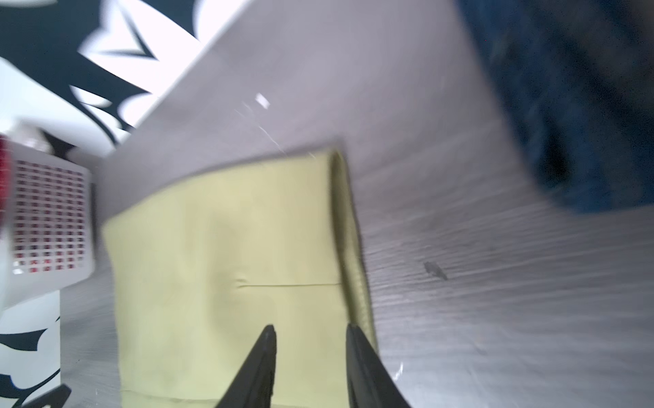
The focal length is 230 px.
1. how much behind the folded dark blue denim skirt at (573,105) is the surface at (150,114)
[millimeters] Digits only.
245
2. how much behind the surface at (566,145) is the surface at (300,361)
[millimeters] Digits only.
77
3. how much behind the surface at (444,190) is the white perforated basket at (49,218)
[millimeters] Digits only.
244
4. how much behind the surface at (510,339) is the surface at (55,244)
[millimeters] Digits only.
261
